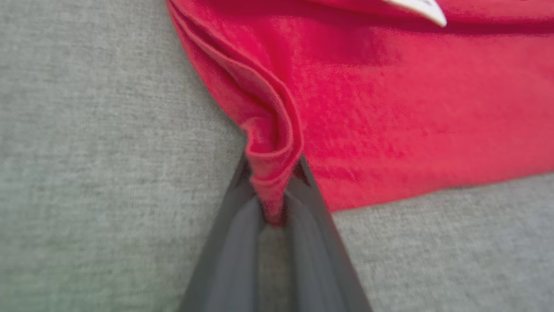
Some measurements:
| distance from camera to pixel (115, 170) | 8.2 centimeters |
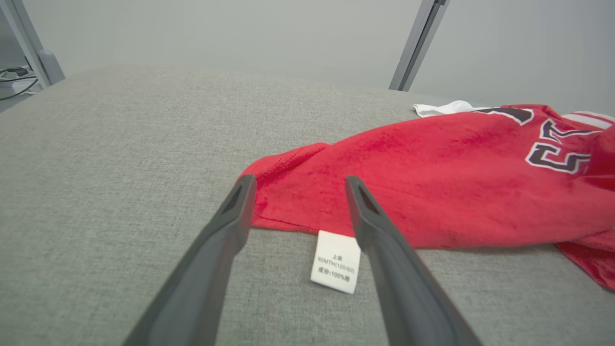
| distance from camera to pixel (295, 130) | 23.5 centimeters |
